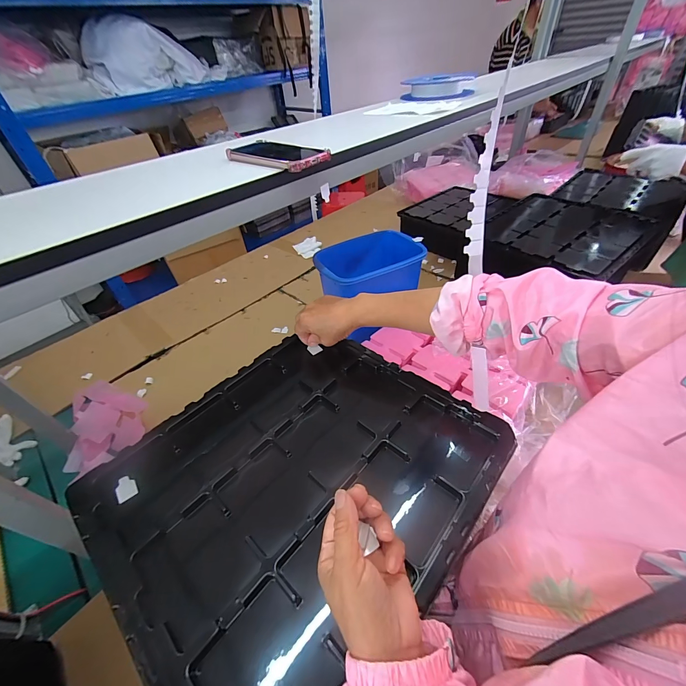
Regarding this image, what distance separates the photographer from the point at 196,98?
1965mm

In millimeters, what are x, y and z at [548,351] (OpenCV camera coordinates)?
(195, 8, 298)

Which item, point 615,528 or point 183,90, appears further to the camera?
point 183,90

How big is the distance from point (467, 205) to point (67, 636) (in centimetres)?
147.8

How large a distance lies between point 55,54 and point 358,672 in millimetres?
2638

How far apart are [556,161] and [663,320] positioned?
1.817 meters

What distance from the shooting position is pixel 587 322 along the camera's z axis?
0.835 ft

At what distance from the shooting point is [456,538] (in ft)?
0.926

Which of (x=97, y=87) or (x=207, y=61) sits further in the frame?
(x=207, y=61)

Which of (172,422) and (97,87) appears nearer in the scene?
(172,422)

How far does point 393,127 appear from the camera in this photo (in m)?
0.706

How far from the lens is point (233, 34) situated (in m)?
2.013

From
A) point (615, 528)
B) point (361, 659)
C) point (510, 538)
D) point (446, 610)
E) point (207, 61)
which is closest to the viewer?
point (615, 528)

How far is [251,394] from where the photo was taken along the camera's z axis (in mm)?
428

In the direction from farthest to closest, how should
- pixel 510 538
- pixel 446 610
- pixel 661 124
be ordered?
pixel 661 124 → pixel 446 610 → pixel 510 538

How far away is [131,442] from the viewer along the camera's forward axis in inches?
26.29

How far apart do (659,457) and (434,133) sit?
69.7cm

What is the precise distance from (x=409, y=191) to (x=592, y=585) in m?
1.603

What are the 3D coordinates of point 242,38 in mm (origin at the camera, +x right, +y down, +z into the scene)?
(-650, -1973, 2044)

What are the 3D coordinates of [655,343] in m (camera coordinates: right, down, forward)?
(0.207, 0.000, 0.209)

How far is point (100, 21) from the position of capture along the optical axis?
1566mm

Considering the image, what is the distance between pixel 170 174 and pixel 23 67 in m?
1.656

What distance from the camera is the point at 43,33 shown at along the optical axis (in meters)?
1.587
